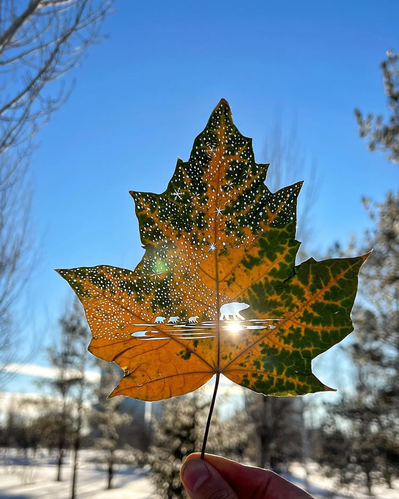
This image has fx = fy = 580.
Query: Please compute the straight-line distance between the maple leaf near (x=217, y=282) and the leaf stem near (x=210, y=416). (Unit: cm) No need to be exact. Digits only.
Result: 6
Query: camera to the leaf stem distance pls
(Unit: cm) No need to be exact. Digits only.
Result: 26
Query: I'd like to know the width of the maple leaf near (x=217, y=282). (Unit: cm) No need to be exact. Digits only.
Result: 13
